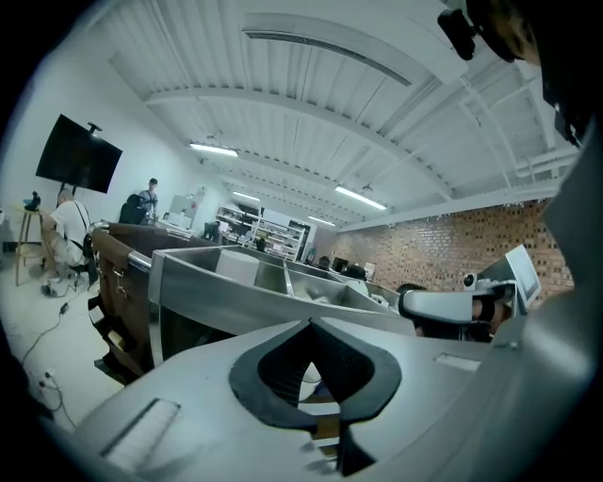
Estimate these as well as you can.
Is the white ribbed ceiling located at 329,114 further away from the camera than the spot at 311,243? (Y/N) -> N
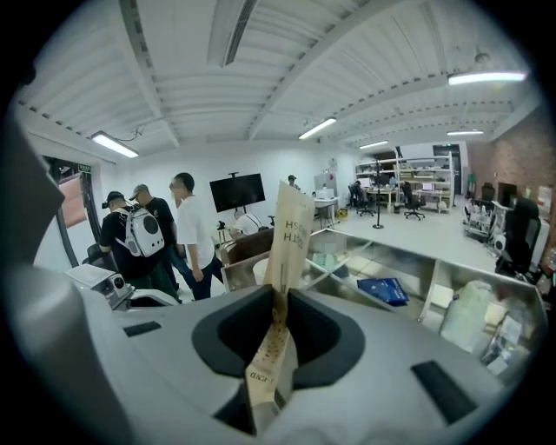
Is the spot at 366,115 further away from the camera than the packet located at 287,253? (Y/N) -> Y
